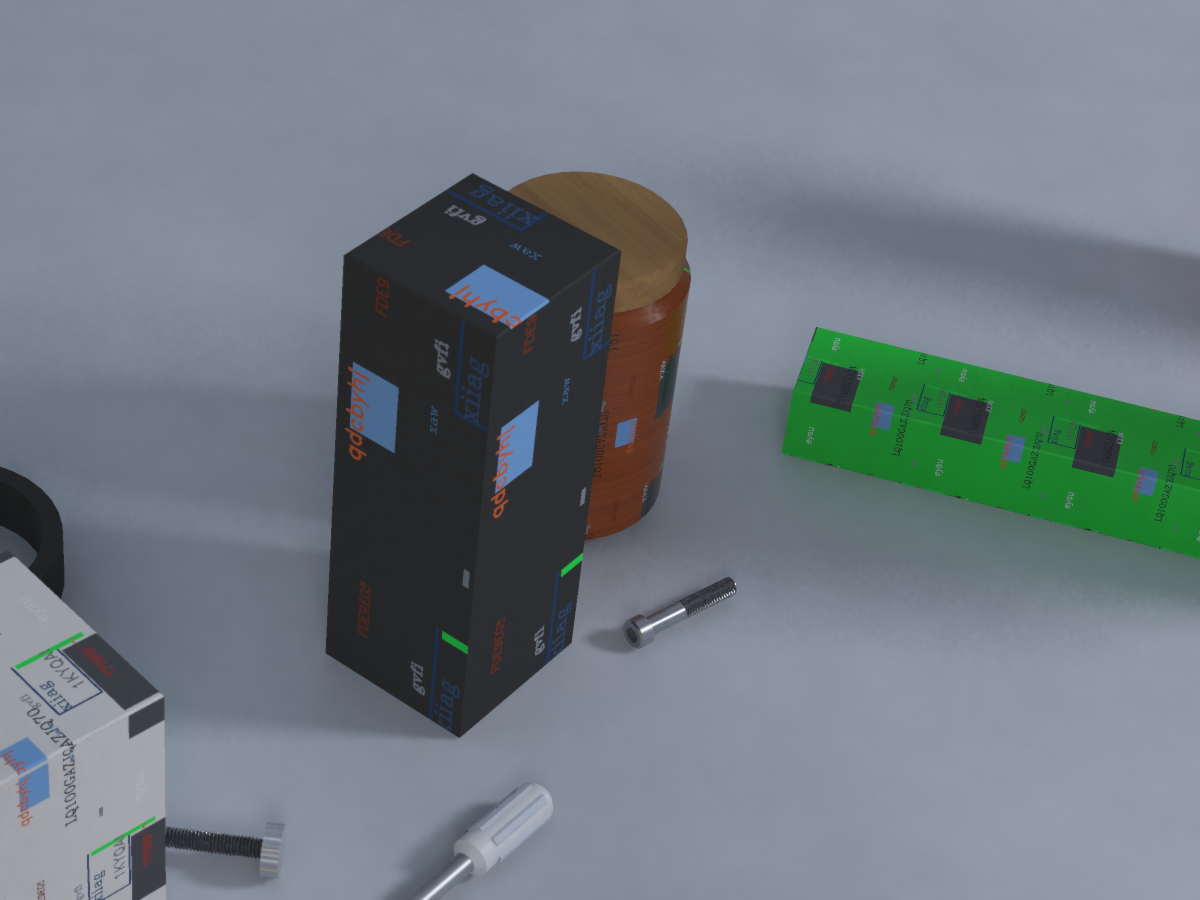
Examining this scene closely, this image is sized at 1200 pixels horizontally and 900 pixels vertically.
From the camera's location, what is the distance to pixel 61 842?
84.2 cm

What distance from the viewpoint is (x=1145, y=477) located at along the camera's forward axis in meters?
1.11

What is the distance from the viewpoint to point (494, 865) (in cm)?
96.6

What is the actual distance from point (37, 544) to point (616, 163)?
0.39 meters

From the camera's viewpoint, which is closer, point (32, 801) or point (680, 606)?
point (32, 801)

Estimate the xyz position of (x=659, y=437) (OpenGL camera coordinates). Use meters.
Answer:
(0.024, 0.005, -1.087)

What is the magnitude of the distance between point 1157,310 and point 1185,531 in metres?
0.17

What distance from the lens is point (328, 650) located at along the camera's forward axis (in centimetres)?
103.6

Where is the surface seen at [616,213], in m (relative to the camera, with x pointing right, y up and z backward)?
(0.006, 0.092, -1.053)

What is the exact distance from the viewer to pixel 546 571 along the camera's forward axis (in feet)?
3.30

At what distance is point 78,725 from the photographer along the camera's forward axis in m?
0.82

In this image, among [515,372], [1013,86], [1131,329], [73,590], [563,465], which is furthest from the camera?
[1013,86]

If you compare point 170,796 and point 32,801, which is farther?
point 170,796

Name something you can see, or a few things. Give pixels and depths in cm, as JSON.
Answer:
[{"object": "bolt", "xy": [235, 845], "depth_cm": 94.6}]

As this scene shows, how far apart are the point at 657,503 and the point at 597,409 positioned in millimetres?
155

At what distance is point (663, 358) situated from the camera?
1.05m

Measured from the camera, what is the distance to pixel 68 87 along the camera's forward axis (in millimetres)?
1321

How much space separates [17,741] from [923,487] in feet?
1.52
